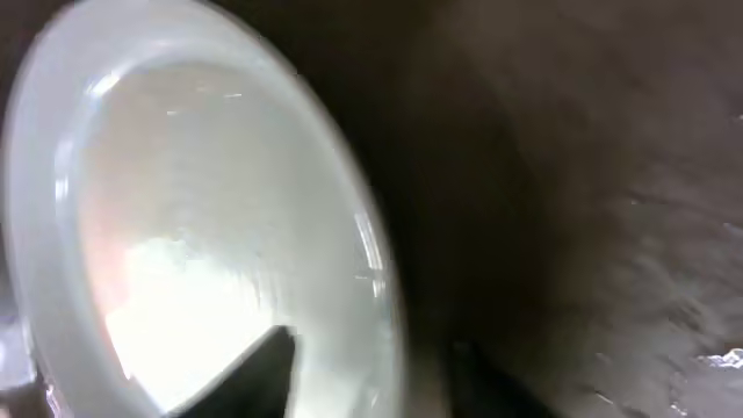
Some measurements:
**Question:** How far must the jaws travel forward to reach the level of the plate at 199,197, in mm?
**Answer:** approx. 46 mm

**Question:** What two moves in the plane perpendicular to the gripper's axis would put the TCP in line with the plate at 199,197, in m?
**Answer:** left: 0.058 m / up: 0.021 m

